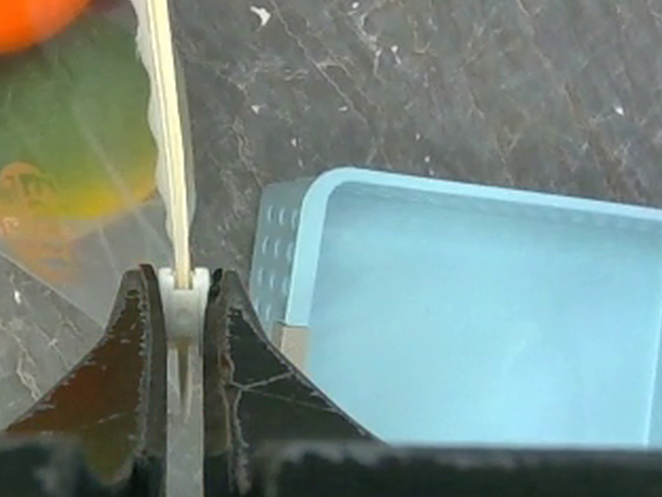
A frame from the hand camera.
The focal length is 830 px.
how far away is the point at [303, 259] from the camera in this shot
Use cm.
About 32.9 cm.
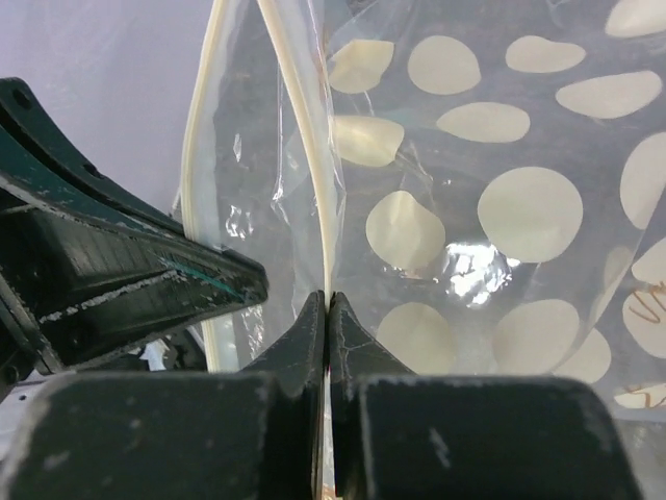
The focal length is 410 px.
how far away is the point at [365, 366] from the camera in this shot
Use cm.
About 8.2 cm.
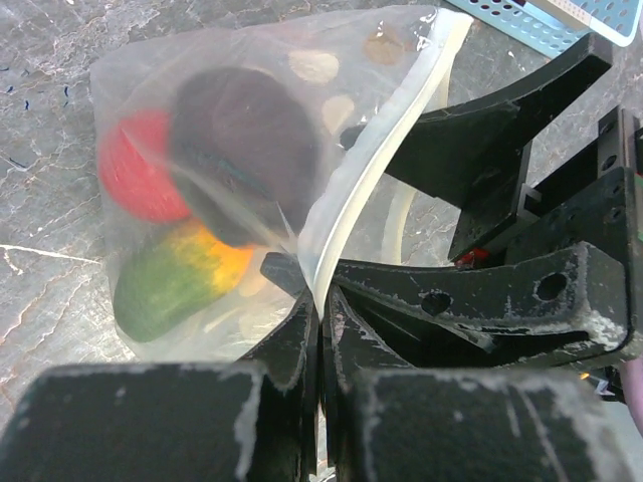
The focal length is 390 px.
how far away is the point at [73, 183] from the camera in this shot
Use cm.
About 29.5 cm.
